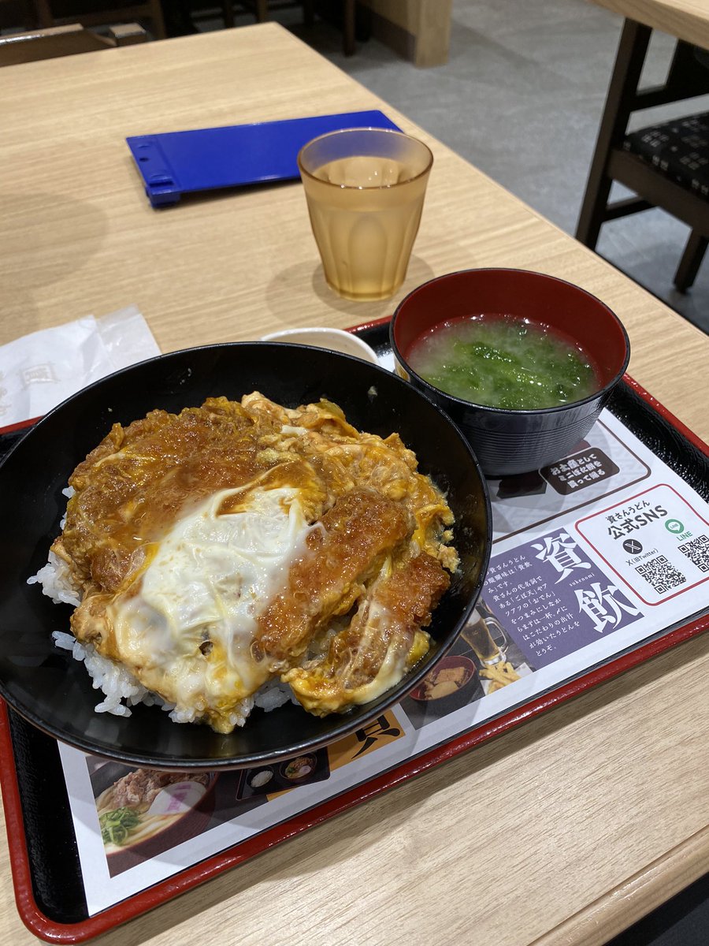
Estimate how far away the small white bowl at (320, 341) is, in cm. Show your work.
Edges: (262, 337), (378, 362)
True size: about 6.7 cm
Apparent size = sqrt((378 - 262)^2 + (362 - 337)^2) = 119 px
Focal length: about 750 px
Distance = focal length * true size / apparent size = 750 * 6.7 / 119 = 42.2 cm
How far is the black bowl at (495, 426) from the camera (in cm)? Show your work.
Edges: (394, 359), (629, 359)
True size: about 12.0 cm
Apparent size = 629 - 394 = 235 px
Distance = focal length * true size / apparent size = 750 * 12.0 / 235 = 38.3 cm
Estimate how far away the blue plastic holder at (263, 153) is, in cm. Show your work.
Edges: (134, 162), (399, 131)
True size: about 21.3 cm
Apparent size = sqrt((399 - 134)^2 + (162 - 131)^2) = 267 px
Distance = focal length * true size / apparent size = 750 * 21.3 / 267 = 59.8 cm
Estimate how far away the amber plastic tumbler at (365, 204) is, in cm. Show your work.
Edges: (365, 128), (365, 301)
True size: about 11.2 cm
Apparent size = 301 - 128 = 173 px
Distance = focal length * true size / apparent size = 750 * 11.2 / 173 = 48.6 cm
